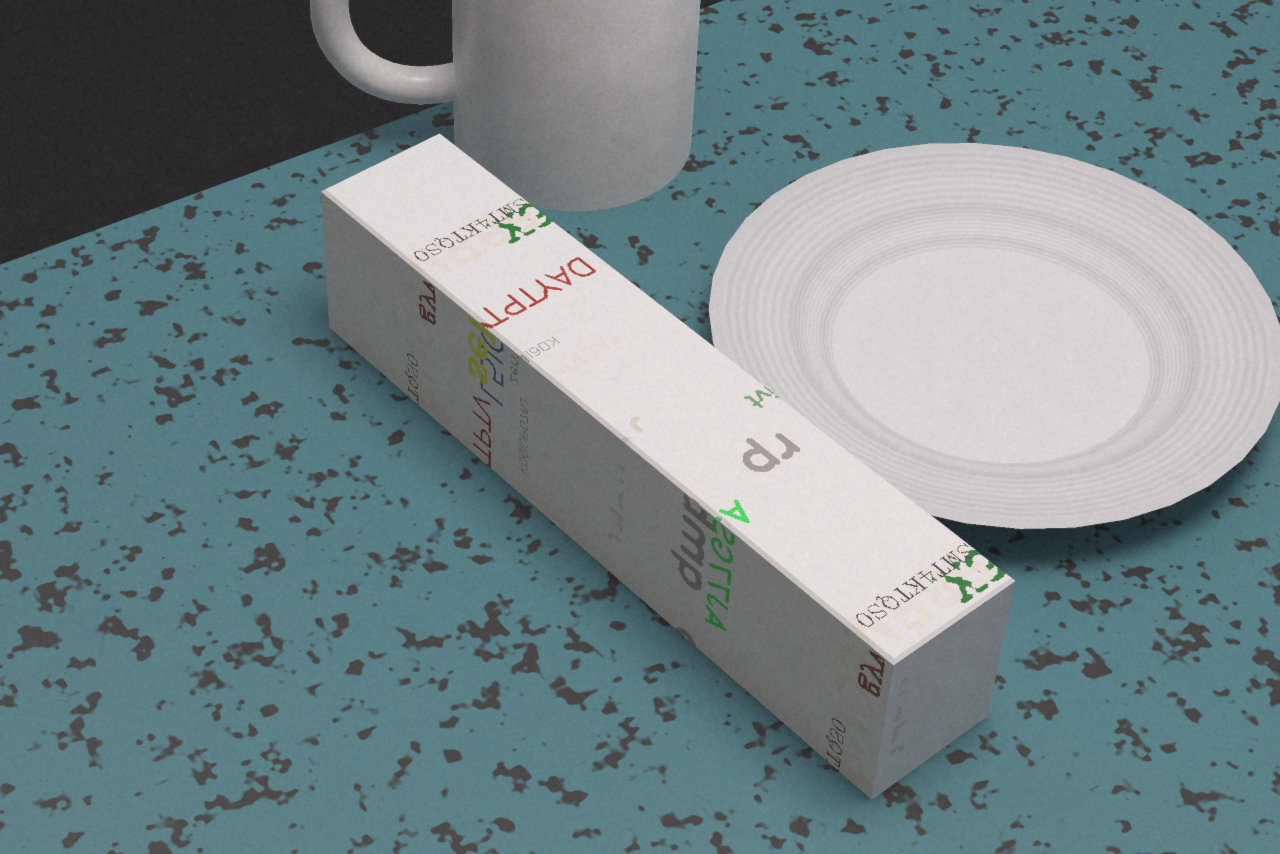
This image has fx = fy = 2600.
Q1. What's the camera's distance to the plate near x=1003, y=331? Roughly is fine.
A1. 655 mm.

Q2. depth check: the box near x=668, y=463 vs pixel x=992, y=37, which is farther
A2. Pixel x=992, y=37.

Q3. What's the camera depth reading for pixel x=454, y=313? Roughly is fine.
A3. 597 mm.

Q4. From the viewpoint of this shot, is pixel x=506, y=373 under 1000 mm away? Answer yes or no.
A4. Yes.

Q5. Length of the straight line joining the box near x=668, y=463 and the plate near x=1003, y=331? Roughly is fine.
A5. 133 mm.

